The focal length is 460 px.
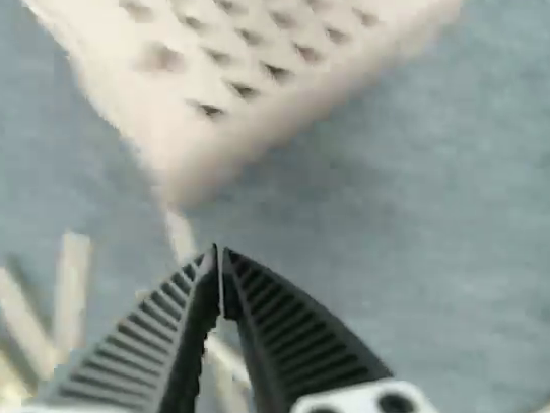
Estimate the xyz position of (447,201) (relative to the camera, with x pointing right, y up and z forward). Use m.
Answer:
(0.086, 0.003, 0.231)

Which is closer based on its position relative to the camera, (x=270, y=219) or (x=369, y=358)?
(x=369, y=358)

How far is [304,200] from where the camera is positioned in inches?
8.88

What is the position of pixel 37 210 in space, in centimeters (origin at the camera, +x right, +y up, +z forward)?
(-11.3, -0.2, 21.6)

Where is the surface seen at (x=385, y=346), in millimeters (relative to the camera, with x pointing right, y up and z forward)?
(53, -67, 223)

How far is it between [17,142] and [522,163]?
249mm

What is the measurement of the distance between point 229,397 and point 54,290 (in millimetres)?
97

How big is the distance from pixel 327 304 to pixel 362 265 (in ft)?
0.085

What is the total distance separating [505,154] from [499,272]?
5.9cm

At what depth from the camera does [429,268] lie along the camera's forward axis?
0.746 ft

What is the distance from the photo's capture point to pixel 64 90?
8.71 inches

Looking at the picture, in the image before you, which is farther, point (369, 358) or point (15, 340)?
point (15, 340)

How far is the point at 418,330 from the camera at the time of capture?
224 mm

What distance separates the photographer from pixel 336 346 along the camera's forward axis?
0.092m

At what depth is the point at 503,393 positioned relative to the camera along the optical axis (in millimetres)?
224

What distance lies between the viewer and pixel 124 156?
22.1 cm

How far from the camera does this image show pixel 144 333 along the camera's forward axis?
9.5 centimetres

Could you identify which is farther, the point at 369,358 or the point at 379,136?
the point at 379,136

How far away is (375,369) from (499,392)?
0.575 feet

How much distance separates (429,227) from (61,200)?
0.589ft

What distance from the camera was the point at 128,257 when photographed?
0.218m
